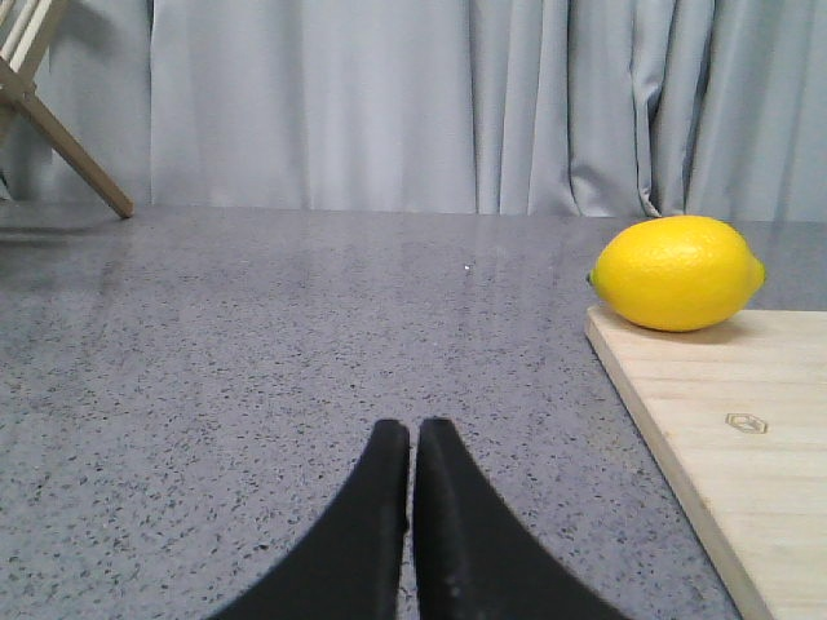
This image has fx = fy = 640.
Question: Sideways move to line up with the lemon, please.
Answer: right: 14.6 centimetres

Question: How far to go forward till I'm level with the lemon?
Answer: 22.6 centimetres

